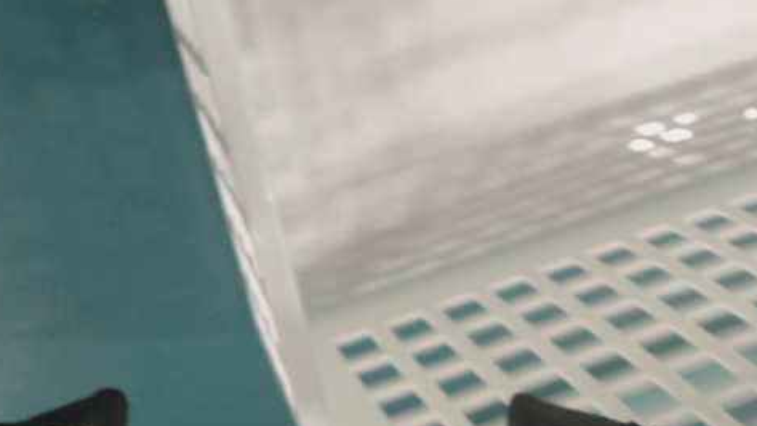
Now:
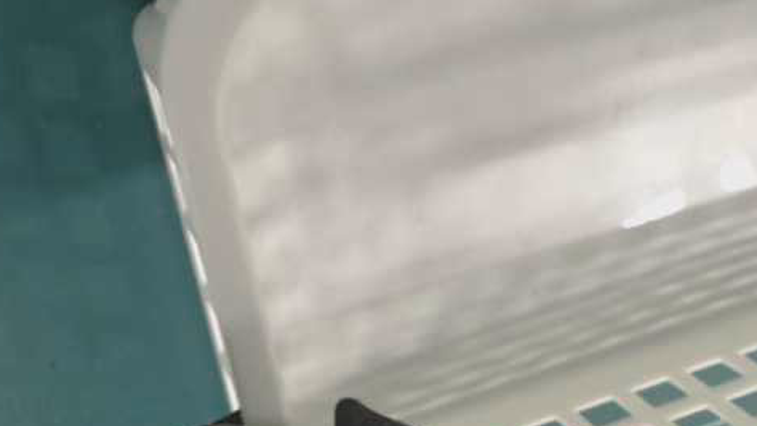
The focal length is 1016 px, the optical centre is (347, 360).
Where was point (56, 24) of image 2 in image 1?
out of view
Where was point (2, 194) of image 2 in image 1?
[92, 78]
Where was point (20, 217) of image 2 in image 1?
[106, 97]
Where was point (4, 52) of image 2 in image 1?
out of view
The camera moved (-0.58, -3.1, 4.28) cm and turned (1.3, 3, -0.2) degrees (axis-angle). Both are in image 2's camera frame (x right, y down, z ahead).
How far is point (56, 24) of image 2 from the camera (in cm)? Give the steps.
Same point in image 1: out of view, so can't triangulate
Depth ≈ 19.9 cm
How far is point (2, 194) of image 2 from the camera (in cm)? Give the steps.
Same point in image 1: (92, 78)
Lens distortion: small
With the camera's turn undone = (92, 78) rotated by (-1.3, -3, 0.2) degrees = (37, 98)
Disparity in y = 98 - 194 = -96 px
Pixels from centre = 98 - 360 = -262 px
Depth = (focal length * move down - pixels from centre * move ahead) / disparity = (1016 * (-3.1) - (-262) * 4.28) / (-96) = (-3149.6 - (-1121.36)) / (-96) = -2028.24 / (-96) = 21.1 cm
